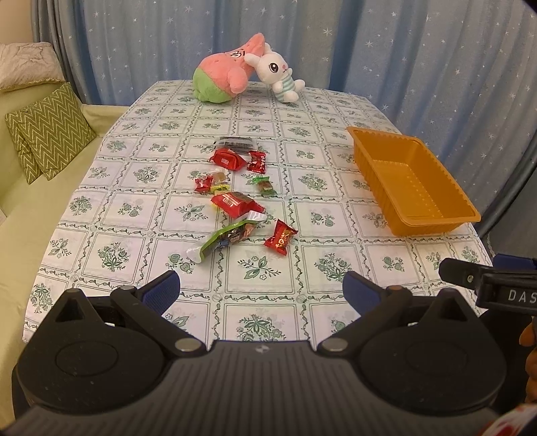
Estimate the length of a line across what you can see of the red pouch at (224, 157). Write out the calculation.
Actual size ≈ 5.7 cm
Edges: (214, 152), (242, 167)
Apparent size = √((242 - 214)² + (167 - 152)²) = 32 px
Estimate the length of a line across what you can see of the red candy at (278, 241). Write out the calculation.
Actual size ≈ 4.1 cm
Edges: (273, 251), (288, 225)
Apparent size = √((288 - 273)² + (251 - 225)²) = 30 px
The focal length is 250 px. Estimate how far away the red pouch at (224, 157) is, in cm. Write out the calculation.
Depth = focal length × actual size / apparent size = 250 × 5.7 / 32 = 44.5 cm
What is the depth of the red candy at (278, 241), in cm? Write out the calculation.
Depth = focal length × actual size / apparent size = 250 × 4.1 / 30 = 34.2 cm
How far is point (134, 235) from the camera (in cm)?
32.7
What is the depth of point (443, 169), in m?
0.428
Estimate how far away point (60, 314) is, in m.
0.063
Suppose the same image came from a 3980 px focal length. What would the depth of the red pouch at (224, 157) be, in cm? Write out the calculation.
Depth = focal length × actual size / apparent size = 3980 × 5.7 / 32 = 708.9 cm
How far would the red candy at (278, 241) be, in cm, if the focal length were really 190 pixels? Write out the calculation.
Depth = focal length × actual size / apparent size = 190 × 4.1 / 30 = 26.0 cm
